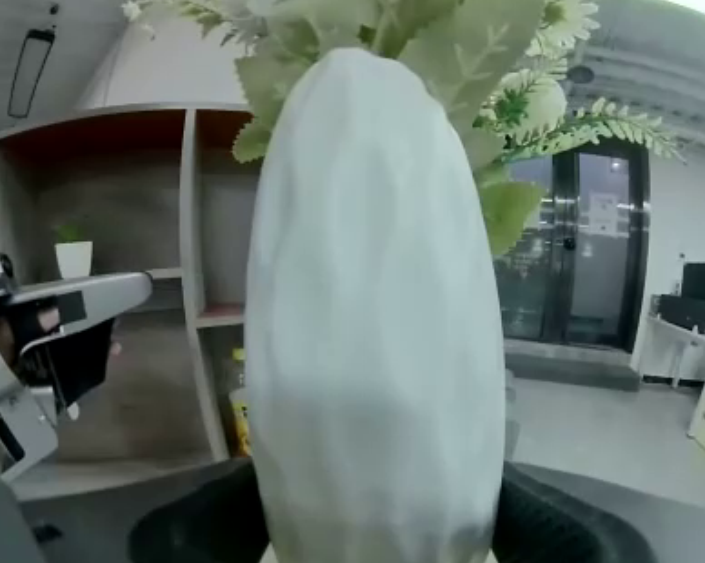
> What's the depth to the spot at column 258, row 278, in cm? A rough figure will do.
about 8 centimeters
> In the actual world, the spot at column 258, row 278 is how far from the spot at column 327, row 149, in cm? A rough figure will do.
about 4 centimeters
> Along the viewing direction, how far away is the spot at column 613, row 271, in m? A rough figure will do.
about 2.15 meters
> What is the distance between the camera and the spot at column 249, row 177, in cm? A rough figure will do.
about 43 centimeters
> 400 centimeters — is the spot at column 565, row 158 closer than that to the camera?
yes
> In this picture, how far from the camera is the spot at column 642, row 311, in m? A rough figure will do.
about 1.89 meters
